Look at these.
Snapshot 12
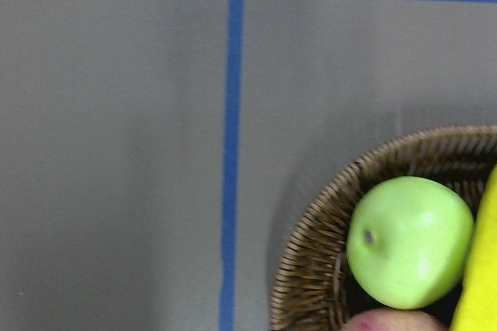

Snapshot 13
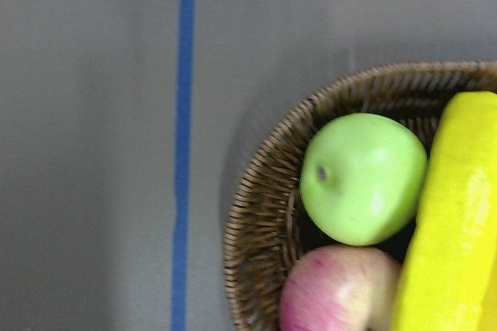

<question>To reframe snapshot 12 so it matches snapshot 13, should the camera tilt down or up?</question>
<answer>down</answer>
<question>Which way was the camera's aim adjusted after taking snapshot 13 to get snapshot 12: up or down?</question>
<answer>up</answer>
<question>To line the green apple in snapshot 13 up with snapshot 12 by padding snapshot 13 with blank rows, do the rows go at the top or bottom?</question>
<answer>top</answer>
